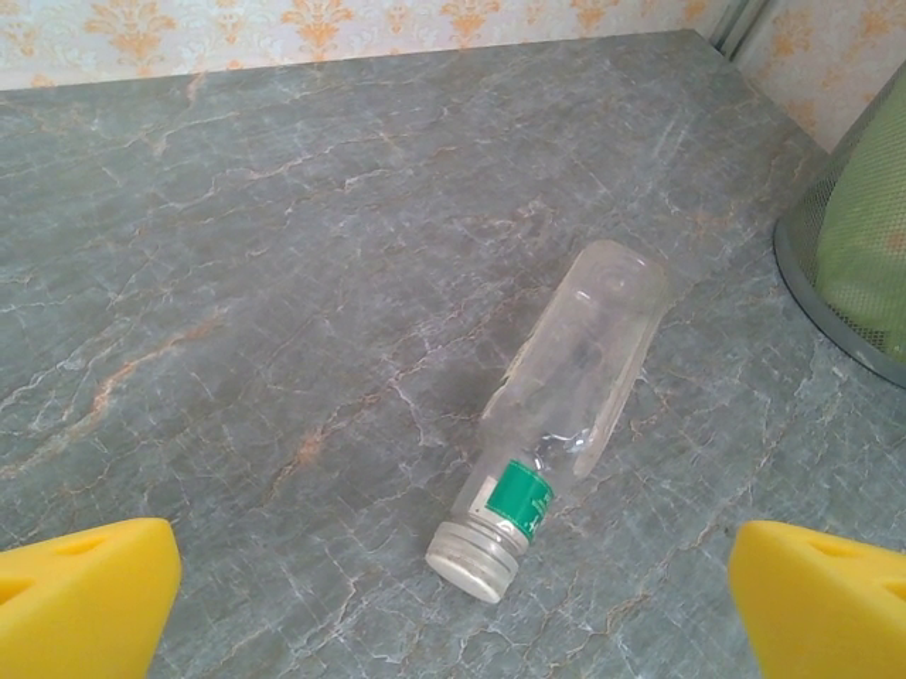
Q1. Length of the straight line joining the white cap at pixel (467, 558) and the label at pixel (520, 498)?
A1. Looks like 36 millimetres.

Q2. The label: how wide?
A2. About 27 millimetres across.

